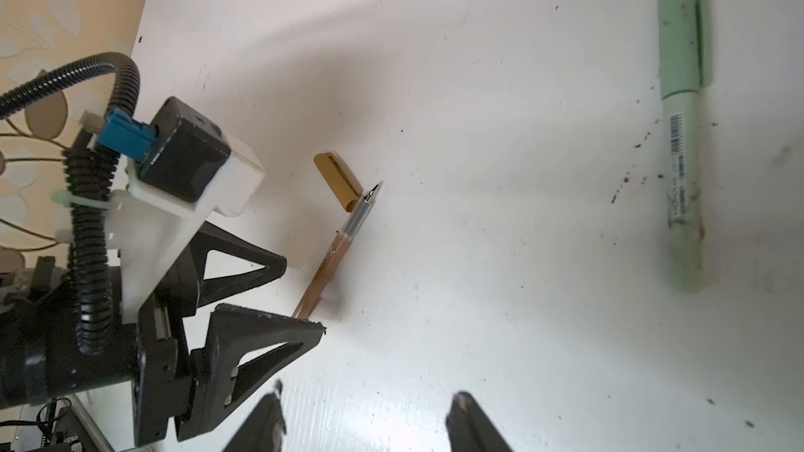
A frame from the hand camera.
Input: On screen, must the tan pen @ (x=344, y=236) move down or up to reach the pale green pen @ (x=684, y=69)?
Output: up
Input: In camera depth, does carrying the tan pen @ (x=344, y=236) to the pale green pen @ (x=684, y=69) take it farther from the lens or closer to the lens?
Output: closer
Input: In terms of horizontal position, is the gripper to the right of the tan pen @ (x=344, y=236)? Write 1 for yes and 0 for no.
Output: 1
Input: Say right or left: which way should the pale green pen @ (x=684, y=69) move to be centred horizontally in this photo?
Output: left
